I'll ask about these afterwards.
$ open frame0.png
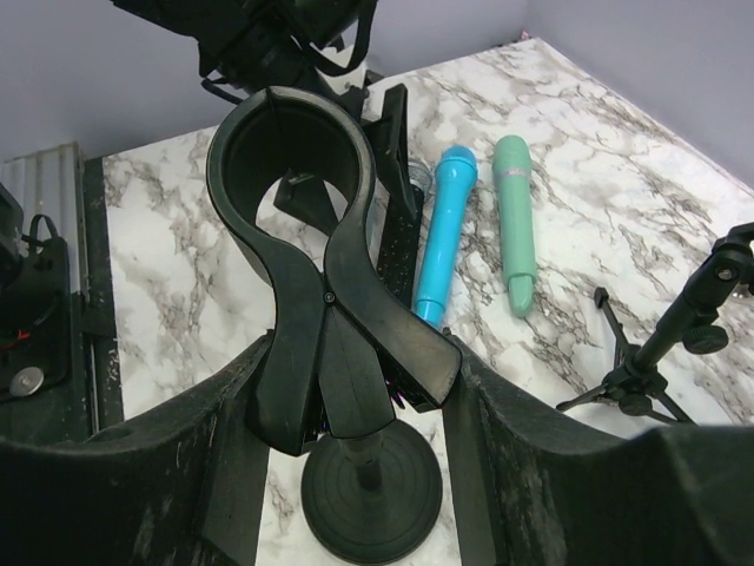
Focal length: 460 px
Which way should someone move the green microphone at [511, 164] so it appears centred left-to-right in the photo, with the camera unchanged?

Left

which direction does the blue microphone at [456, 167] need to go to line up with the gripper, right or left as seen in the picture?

Left

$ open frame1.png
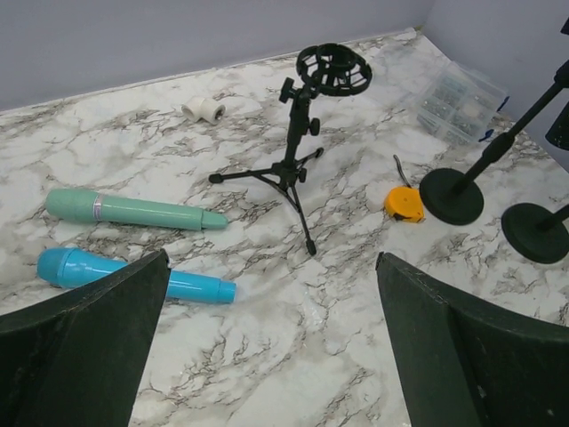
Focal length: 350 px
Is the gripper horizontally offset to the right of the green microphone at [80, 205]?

Yes

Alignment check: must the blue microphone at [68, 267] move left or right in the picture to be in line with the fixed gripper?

Right

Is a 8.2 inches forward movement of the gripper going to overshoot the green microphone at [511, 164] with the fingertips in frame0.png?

No

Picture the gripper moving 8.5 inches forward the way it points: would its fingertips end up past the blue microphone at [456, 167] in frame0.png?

No

